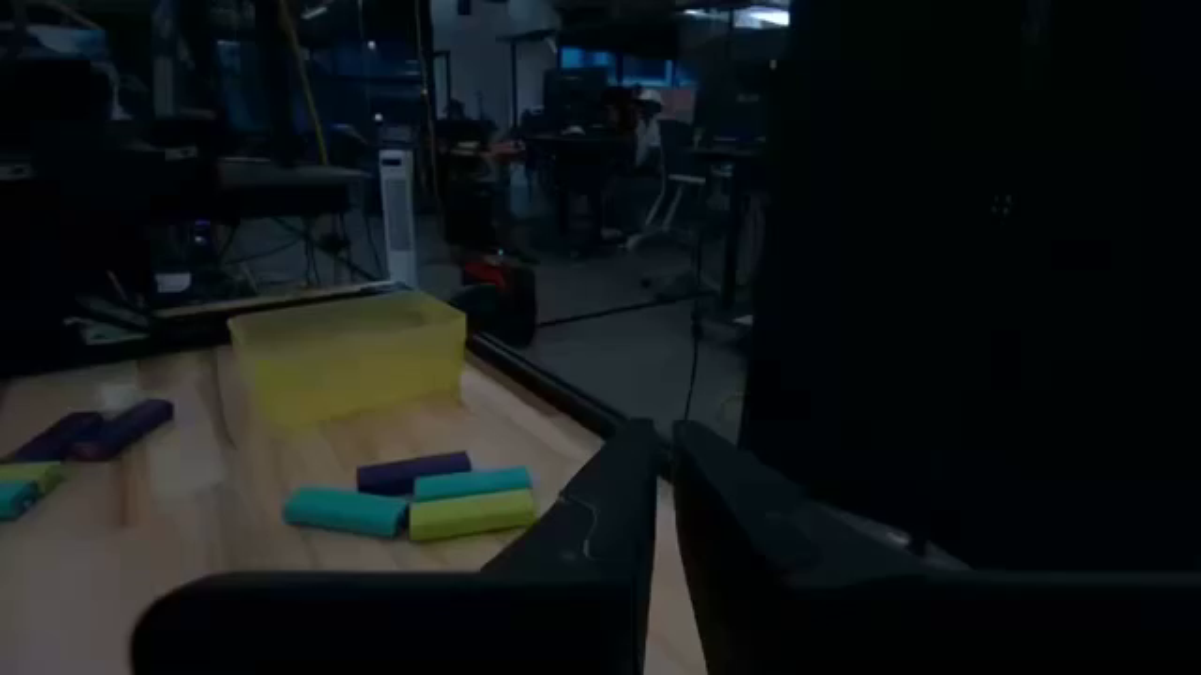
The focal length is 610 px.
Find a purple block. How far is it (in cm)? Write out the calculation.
Pixel: (385, 479)
Opposite edges: (357, 484), (470, 466)
Size in pixels = sqrt((470 - 357)**2 + (484 - 466)**2) = 114 px
Physical size ~ 7.4 cm
Distance = focal length * physical size / size in pixels = 610 * 7.4 / 114 = 39.6 cm
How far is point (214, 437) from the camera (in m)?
0.474
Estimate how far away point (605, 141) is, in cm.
422.1
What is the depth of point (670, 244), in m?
4.317
